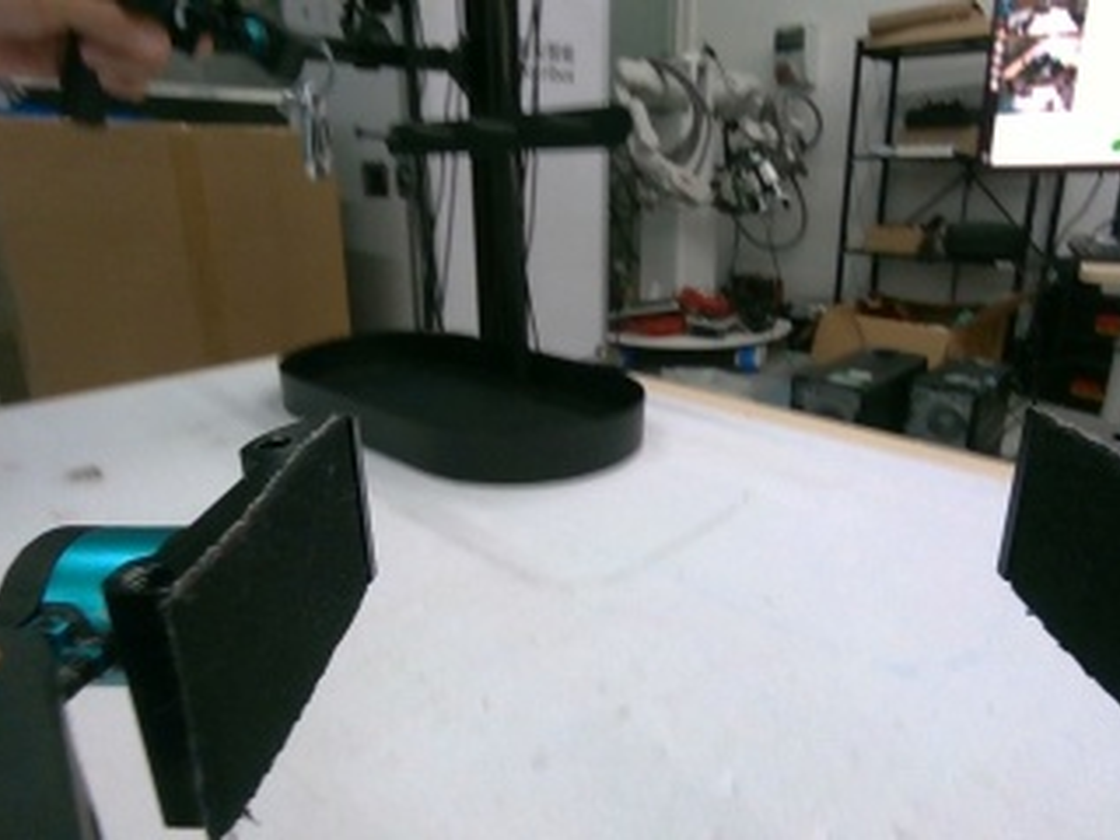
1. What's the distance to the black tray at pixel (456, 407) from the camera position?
53.7 cm
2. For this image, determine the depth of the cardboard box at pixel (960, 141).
276.5 cm
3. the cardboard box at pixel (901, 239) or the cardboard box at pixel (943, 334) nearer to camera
The cardboard box at pixel (943, 334)
